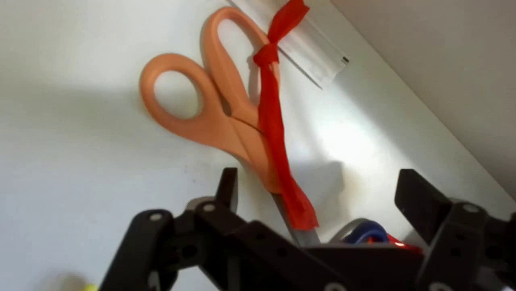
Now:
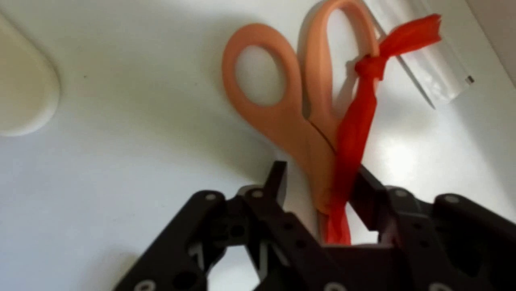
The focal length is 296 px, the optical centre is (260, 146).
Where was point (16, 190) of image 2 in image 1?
out of view
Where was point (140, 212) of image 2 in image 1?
[71, 230]
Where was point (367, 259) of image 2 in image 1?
on the gripper
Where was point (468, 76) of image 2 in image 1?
[343, 57]
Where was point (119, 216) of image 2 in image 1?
[51, 238]
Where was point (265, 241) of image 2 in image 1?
on the gripper
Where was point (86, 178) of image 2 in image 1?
[12, 207]
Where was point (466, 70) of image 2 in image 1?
[338, 51]
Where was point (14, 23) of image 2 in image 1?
out of view
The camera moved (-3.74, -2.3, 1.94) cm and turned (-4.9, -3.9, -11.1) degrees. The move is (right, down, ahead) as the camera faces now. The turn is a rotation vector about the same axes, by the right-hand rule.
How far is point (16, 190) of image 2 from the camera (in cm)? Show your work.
Match in image 1: out of view, so can't triangulate
Depth ≈ 15.5 cm
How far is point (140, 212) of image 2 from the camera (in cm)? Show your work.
Match in image 1: (71, 230)
Lens distortion: small
Corrected for the turn = (71, 230) rotated by (4.9, 3.9, 11.1) degrees = (91, 167)
Shift in x = 91 - 140 = -49 px
Pixels from centre = 91 - 260 = -169 px
Depth = (focal length * move right - pixels from centre * move ahead) / shift = (296 * (-3.74) - (-169) * 1.94) / (-49) = (-1107.04 - (-327.86)) / (-49) = -779.18 / (-49) = 15.9 cm
